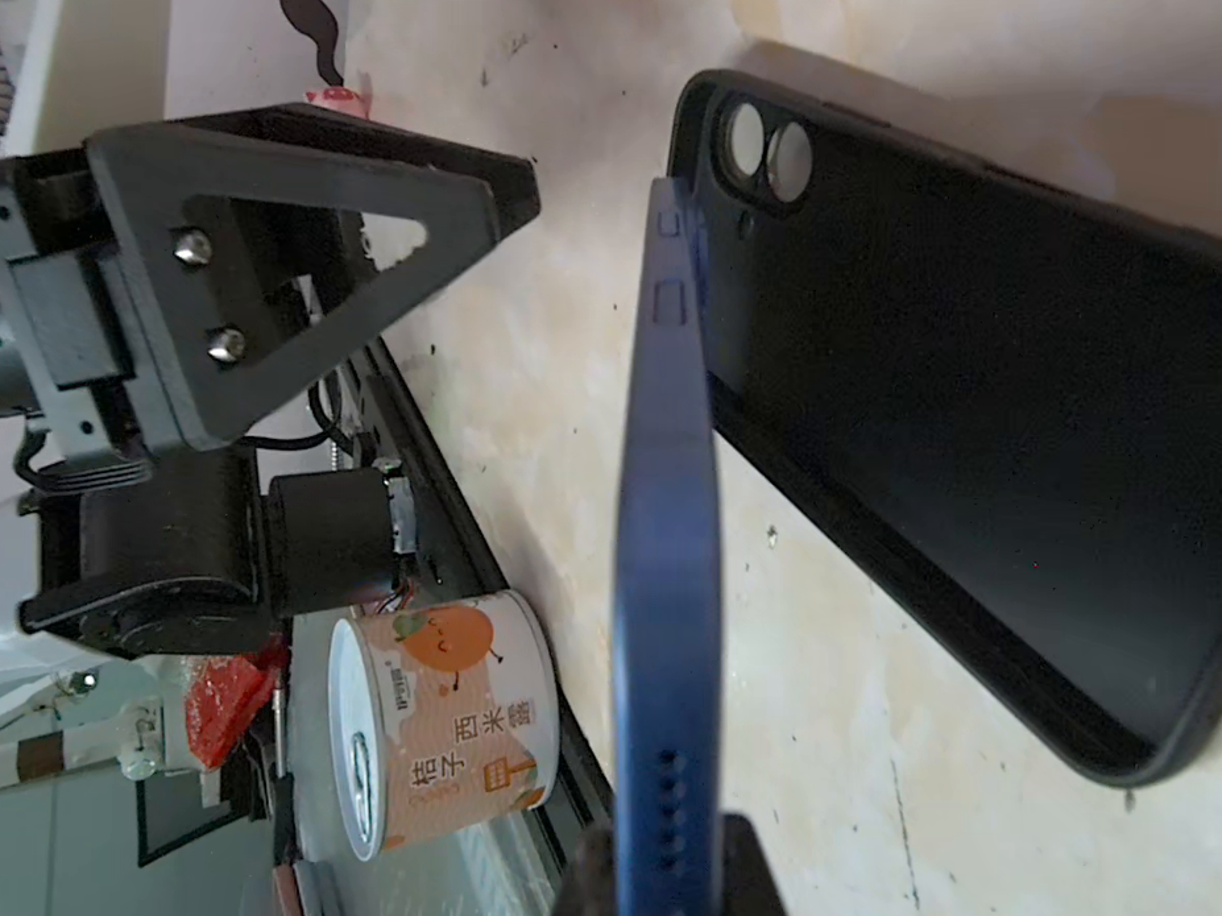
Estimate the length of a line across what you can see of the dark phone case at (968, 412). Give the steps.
Physical size ≈ 7.2 cm
Opposite edges: (897, 601), (1054, 188)
Size in pixels = √((1054 - 897)² + (601 - 188)²) = 442 px
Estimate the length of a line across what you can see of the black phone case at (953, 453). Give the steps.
Physical size ≈ 7.2 cm
Opposite edges: (897, 602), (1054, 189)
Size in pixels = √((1054 - 897)² + (602 - 189)²) = 442 px
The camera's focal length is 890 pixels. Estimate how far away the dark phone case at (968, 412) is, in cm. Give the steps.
Depth = focal length × physical size / size in pixels = 890 × 7.2 / 442 = 14.5 cm
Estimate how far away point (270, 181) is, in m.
0.19
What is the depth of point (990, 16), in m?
0.15
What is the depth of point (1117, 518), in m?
0.13
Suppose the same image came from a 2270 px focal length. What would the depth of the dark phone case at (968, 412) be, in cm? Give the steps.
Depth = focal length × physical size / size in pixels = 2270 × 7.2 / 442 = 37.0 cm
